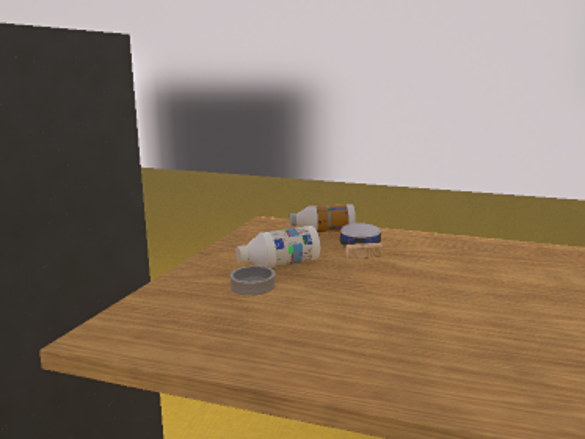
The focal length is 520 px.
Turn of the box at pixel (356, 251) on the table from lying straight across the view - 7 degrees
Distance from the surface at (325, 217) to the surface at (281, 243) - 9 inches
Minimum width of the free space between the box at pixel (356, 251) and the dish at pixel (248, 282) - 7 inches
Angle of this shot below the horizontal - 17 degrees
